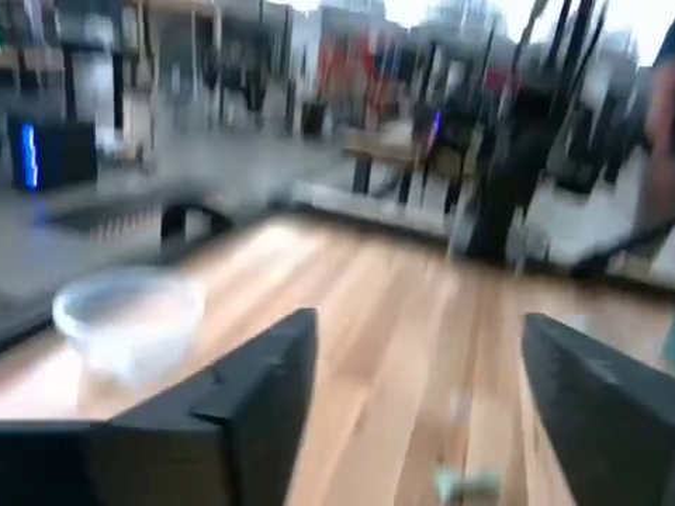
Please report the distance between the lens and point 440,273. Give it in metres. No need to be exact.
Somewhere near 0.64m.
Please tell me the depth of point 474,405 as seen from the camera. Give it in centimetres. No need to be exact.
About 38cm from the camera.
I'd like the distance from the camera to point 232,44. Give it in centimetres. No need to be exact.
It's about 449cm away.
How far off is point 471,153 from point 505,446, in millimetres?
About 338mm apart.
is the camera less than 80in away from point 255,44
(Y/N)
N
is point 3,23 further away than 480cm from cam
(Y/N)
N
